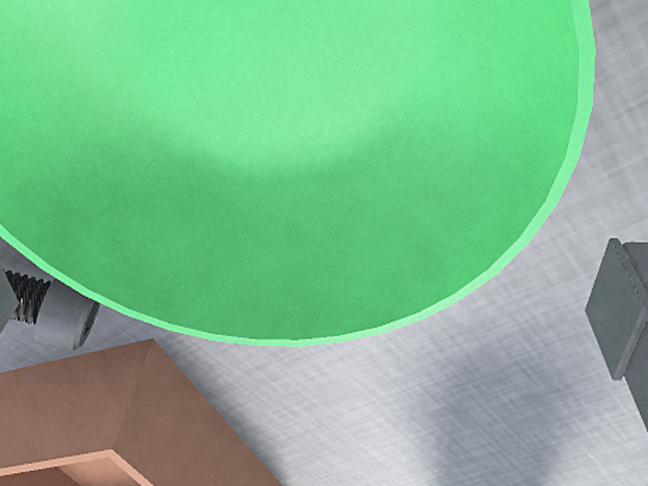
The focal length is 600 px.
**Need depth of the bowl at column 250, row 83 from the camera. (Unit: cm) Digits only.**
15.7

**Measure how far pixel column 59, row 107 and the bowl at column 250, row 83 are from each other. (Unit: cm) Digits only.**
5.0

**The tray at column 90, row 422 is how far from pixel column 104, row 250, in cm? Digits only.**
7.9

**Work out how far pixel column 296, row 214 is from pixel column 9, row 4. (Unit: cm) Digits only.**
9.1

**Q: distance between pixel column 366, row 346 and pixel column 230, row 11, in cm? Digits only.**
13.8

